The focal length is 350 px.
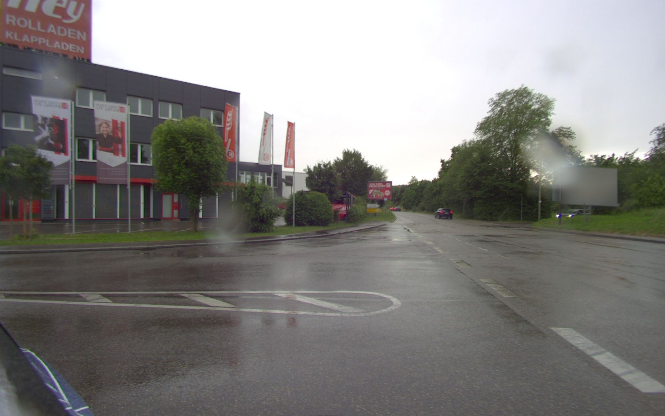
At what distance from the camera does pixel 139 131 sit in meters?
28.9

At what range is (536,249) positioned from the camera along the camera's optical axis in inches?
483

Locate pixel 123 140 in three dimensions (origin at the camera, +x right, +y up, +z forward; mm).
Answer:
(-10577, 3349, 17935)

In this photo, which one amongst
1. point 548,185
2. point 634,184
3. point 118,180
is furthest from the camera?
point 548,185

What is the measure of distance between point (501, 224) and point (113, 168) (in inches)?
1598

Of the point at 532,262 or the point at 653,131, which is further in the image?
the point at 653,131

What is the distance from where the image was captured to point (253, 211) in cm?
1915

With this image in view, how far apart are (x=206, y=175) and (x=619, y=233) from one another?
22935mm

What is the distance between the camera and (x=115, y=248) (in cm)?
1245

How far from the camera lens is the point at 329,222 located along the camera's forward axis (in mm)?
26432

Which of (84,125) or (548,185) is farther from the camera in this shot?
(548,185)

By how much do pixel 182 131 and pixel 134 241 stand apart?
5943 mm

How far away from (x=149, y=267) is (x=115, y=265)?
1.18 m

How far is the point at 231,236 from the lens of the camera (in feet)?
58.2

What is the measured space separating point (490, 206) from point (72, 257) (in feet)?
139

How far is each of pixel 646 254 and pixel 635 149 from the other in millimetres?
26807

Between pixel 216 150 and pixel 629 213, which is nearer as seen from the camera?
pixel 216 150

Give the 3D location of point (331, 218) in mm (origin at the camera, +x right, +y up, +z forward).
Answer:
(345, -828, 26208)

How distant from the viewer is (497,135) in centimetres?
4081

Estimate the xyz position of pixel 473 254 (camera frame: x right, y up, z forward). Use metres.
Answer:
(4.57, -1.44, 10.76)

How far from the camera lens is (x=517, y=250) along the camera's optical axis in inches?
478

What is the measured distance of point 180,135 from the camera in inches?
680

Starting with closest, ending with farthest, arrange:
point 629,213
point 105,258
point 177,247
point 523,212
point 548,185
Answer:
point 105,258
point 177,247
point 629,213
point 548,185
point 523,212
